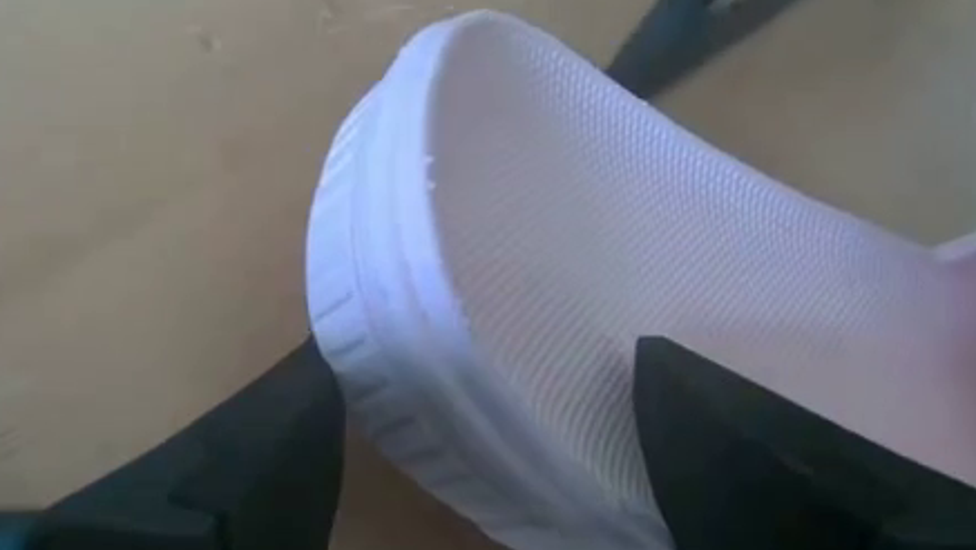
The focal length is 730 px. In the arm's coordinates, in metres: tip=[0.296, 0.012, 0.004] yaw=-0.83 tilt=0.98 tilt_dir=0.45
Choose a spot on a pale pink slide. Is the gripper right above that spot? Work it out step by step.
Pale pink slide: at (539, 231)
Where the gripper would land: (488, 387)
Error right in the image ~ 0.007 m
Error up in the image ~ 0.026 m
Image right, in the arm's axes = (cos(yaw), sin(yaw)) = (cos(-0.83), sin(-0.83)) = (0.675, -0.738)
Image up, in the arm's axes = (-sin(yaw), cos(yaw)) = (0.738, 0.675)
Move = error right * image right + error up * image up = 0.007 * (0.675, -0.738) + 0.026 * (0.738, 0.675) = (0.024, 0.012) m
New position = tip + move = (0.296, 0.012) + (0.024, 0.012) = (0.320, 0.024) m
Distance to move = sqrt(0.024**2 + 0.012**2) = 0.027 m
Lined up (within 0.02 m)? 0.027 >= 0.02, so no
